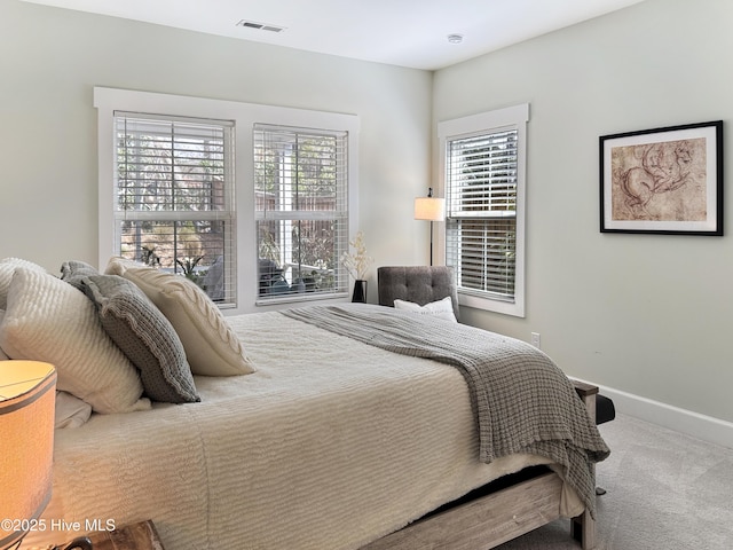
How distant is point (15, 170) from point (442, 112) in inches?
132

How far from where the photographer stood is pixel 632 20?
11.6 feet

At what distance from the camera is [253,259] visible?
430cm

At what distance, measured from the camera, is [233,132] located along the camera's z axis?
4.16m

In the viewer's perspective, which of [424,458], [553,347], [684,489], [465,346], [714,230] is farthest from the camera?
[553,347]

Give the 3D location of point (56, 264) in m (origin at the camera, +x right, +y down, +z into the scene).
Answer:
(-1.99, -0.07, 3.61)

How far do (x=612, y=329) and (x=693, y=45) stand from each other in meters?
1.78

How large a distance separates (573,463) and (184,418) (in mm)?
1426

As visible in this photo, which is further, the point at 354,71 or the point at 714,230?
the point at 354,71

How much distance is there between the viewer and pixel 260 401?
5.31ft

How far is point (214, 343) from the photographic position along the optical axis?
188 centimetres

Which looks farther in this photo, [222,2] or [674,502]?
[222,2]

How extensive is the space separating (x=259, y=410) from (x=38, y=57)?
311cm

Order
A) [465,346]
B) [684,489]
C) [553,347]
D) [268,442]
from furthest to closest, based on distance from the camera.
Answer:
[553,347], [684,489], [465,346], [268,442]

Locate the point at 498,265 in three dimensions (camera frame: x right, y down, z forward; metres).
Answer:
(1.08, -0.08, 4.59)

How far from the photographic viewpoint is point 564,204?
4020 mm

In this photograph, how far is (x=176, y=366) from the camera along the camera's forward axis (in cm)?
163

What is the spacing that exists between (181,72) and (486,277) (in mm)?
2825

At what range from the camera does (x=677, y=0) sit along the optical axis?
10.8 ft

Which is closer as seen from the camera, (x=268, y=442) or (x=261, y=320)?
(x=268, y=442)

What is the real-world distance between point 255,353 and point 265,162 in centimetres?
242

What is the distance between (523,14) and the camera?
370cm

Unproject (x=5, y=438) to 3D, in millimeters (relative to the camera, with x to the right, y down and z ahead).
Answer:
(-522, 236, 812)
